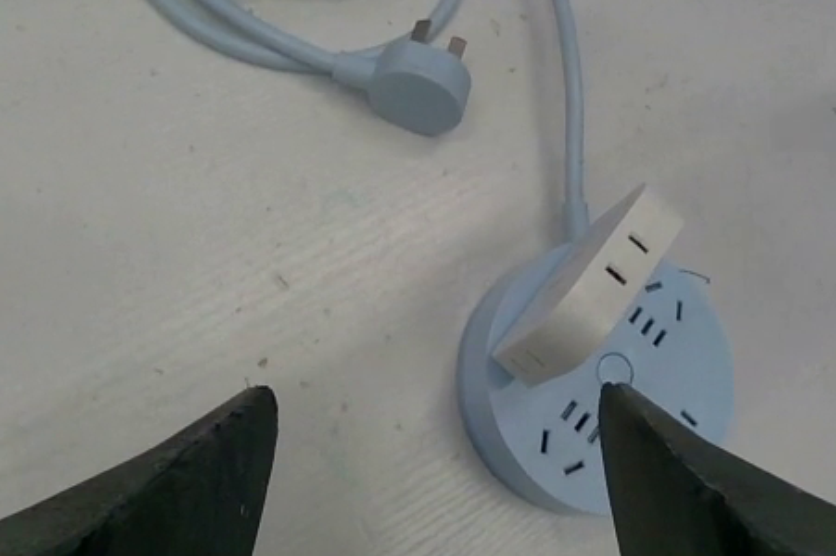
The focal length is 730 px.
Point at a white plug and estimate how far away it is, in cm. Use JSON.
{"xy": [605, 269], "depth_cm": 20.0}
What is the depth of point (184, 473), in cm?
10.0
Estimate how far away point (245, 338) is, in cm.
24.6
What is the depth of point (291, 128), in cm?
26.9
